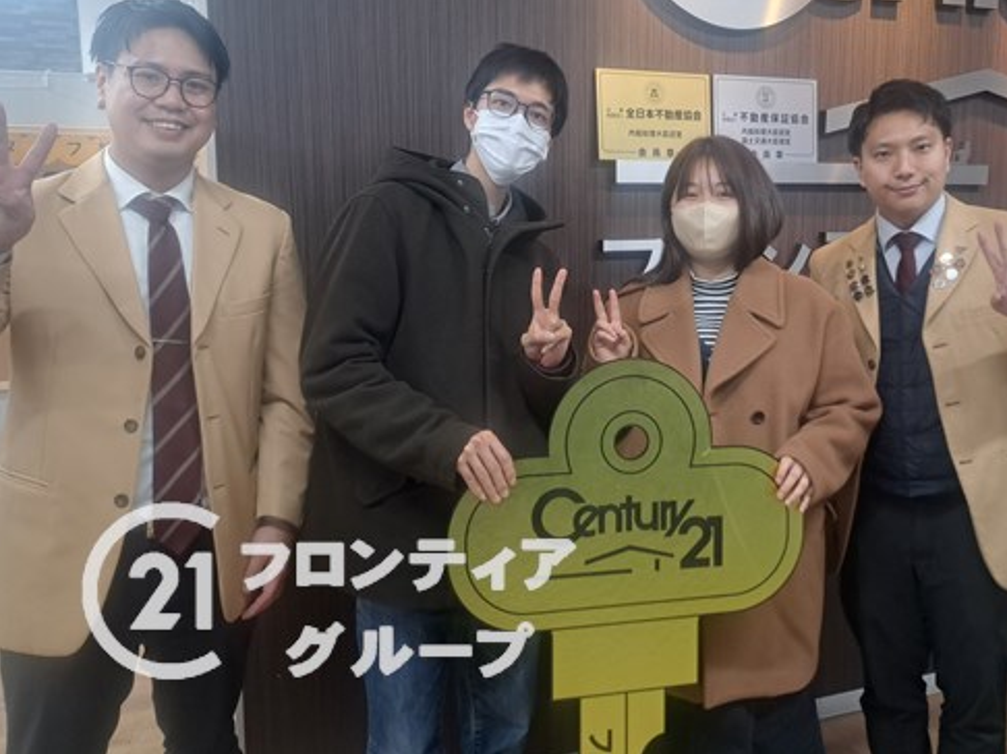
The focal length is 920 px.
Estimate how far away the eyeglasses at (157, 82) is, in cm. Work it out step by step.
Edge pixels: (110, 66), (216, 84)
True span ~ 16.2 cm
Span in the image = sqrt((216 - 110)**2 + (84 - 66)**2) = 108 px
Depth = focal length * true span / span in the image = 920 * 16.2 / 108 = 138.0 cm
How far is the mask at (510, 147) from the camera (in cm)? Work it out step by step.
Edge pixels: (471, 145), (550, 145)
True span ~ 12.4 cm
Span in the image = 550 - 471 = 79 px
Depth = focal length * true span / span in the image = 920 * 12.4 / 79 = 144.4 cm
